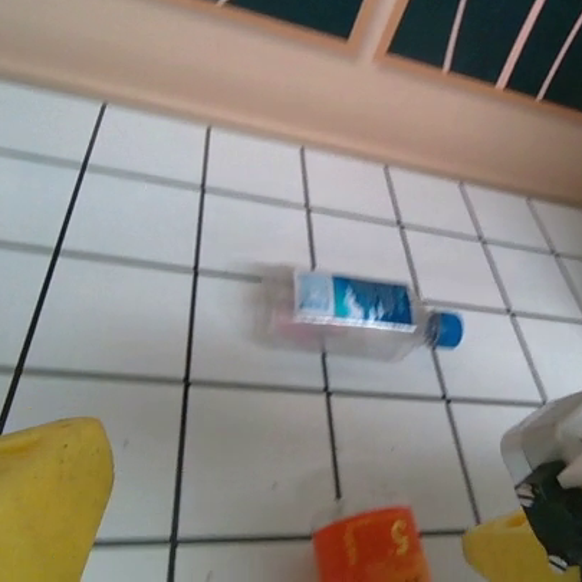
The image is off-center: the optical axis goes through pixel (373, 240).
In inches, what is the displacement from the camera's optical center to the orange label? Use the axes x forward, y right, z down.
(11.4, -0.1, 6.2)
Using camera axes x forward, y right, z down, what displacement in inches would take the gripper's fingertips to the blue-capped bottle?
(12.2, -1.0, 0.8)
